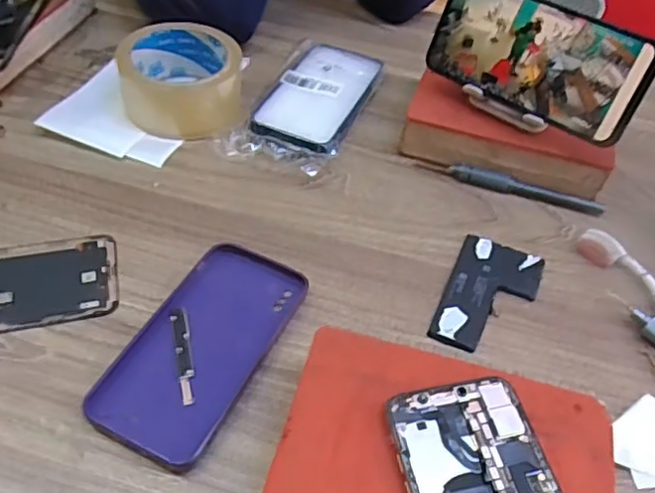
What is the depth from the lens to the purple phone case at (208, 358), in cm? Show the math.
Opposite edges: (256, 252), (127, 446)
Real size across the line of sight ≈ 14.1 cm
Size in the image = sqrt((256 - 127)^2 + (446 - 252)^2) = 233 px
Focal length ≈ 620 px
Distance = focal length * real size / size in the image = 620 * 14.1 / 233 = 37.5 cm
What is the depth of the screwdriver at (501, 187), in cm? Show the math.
Opposite edges: (424, 164), (601, 214)
Real size across the line of sight ≈ 14.6 cm
Size in the image = sqrt((601 - 424)^2 + (214 - 164)^2) = 184 px
Distance = focal length * real size / size in the image = 620 * 14.6 / 184 = 49.2 cm
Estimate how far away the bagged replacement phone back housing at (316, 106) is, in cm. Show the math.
Opposite edges: (345, 49), (287, 144)
Real size across the line of sight ≈ 9.8 cm
Size in the image = sqrt((345 - 287)^2 + (144 - 49)^2) = 111 px
Distance = focal length * real size / size in the image = 620 * 9.8 / 111 = 54.7 cm
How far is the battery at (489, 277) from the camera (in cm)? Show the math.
Opposite edges: (508, 246), (466, 351)
Real size across the line of sight ≈ 7.6 cm
Size in the image = sqrt((508 - 466)^2 + (351 - 246)^2) = 113 px
Distance = focal length * real size / size in the image = 620 * 7.6 / 113 = 41.7 cm
